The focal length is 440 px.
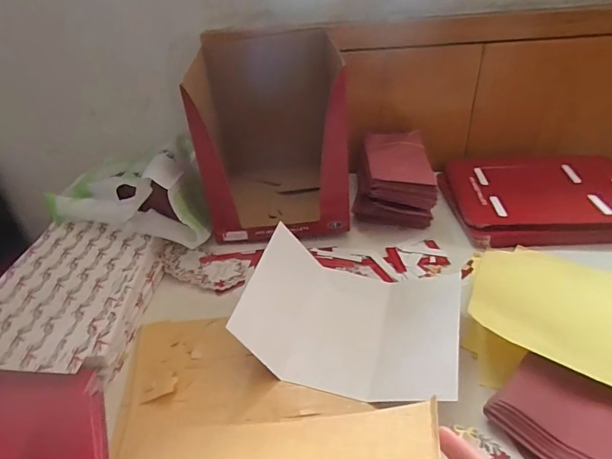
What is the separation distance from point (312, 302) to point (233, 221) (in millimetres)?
191

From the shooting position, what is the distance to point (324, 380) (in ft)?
1.493

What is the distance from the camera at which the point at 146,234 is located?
0.613 meters

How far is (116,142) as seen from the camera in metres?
0.870

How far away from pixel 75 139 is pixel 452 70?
0.743 m

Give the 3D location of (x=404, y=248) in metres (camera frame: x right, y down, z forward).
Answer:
(0.139, 0.027, 0.649)

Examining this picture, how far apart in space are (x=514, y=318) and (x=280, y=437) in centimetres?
34.7

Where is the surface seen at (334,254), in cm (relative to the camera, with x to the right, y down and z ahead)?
(3.8, 3.5, 62.4)

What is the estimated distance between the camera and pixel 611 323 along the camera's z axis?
530 mm

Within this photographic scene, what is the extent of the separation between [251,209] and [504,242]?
0.376m

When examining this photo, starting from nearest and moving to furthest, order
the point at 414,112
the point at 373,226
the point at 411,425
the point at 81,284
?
the point at 411,425 < the point at 81,284 < the point at 373,226 < the point at 414,112

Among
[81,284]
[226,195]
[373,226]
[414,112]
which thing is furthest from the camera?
[414,112]

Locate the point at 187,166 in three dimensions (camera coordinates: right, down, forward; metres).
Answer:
(-0.192, -0.101, 0.699)

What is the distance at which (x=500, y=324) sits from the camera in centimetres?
52.9

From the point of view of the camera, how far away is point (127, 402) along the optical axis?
1.437ft

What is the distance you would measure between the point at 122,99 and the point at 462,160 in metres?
0.647

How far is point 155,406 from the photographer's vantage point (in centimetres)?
42.7

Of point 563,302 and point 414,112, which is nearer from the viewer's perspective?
point 563,302

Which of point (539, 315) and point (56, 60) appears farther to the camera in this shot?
point (56, 60)

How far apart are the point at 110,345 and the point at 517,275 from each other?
1.647 ft

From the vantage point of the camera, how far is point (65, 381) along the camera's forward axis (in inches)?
16.43

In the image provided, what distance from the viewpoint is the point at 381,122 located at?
79.1 cm

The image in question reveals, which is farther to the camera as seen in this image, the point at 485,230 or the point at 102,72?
the point at 102,72
